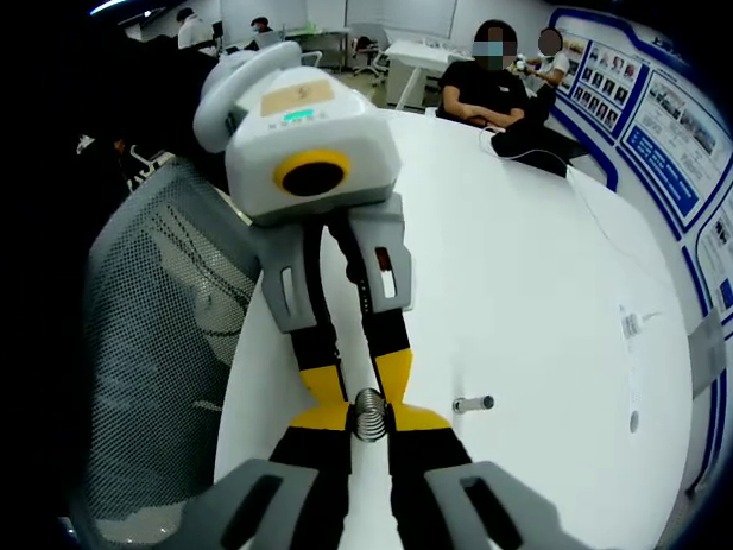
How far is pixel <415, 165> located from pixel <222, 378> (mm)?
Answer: 420 mm
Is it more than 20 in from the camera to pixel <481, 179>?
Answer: no
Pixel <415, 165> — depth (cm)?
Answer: 39.3 cm
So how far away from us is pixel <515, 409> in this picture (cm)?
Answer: 20.2 cm
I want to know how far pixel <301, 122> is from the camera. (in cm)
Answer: 6.5 cm
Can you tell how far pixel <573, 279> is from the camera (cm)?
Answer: 29.4 cm
